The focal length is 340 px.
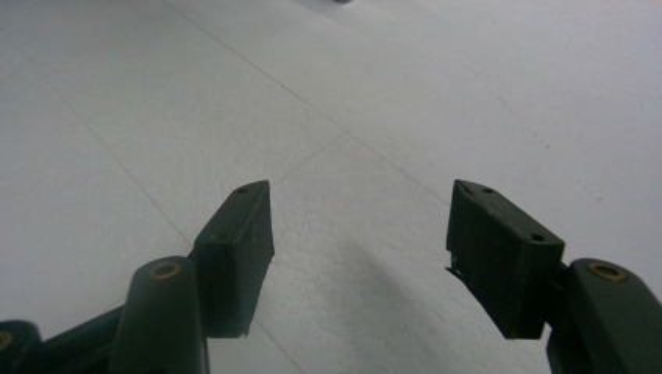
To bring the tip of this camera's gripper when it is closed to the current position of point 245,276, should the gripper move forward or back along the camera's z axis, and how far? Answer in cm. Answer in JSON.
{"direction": "back", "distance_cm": 3.8}

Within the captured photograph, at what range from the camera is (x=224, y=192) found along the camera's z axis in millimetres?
152

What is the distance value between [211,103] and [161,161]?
0.044 metres

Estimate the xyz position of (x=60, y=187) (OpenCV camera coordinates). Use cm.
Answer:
(-11.9, 0.1, 14.8)

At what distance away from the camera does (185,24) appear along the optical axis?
0.224m

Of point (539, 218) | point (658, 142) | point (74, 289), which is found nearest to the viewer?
point (74, 289)

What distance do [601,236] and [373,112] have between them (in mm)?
121

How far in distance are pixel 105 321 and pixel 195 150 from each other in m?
0.114

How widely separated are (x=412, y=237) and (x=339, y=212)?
0.033 metres

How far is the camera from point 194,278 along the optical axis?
0.210ft

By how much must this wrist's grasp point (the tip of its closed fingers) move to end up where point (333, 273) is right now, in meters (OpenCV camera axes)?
(-0.008, 0.028, 0.021)

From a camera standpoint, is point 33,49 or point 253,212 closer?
point 253,212

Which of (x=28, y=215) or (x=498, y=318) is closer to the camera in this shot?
(x=498, y=318)

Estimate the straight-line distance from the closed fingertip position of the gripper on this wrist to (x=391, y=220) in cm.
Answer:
4.1

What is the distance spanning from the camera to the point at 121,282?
0.416 feet

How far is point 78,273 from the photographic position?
0.419 ft

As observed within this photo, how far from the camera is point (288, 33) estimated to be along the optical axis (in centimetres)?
22.5

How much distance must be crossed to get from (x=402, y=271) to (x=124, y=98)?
6.63 inches

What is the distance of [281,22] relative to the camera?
232 mm

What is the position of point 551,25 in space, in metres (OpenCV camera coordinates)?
(0.165, -0.120, 0.251)

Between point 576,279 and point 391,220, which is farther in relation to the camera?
point 391,220

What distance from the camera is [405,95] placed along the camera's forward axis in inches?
7.71

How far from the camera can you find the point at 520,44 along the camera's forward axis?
0.234 meters

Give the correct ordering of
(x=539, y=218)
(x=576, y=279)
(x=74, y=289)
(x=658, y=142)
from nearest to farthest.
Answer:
1. (x=576, y=279)
2. (x=74, y=289)
3. (x=539, y=218)
4. (x=658, y=142)

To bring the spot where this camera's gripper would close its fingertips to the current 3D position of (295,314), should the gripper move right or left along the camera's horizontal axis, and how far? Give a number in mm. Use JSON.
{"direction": "left", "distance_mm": 21}

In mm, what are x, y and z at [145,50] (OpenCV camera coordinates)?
(-113, -83, 206)

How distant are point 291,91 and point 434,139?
0.084m
